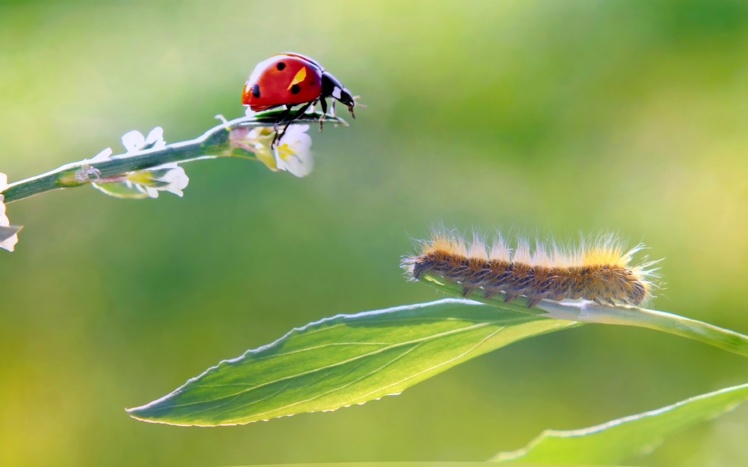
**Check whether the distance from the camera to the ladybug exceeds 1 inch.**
yes

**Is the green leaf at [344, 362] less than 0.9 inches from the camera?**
no

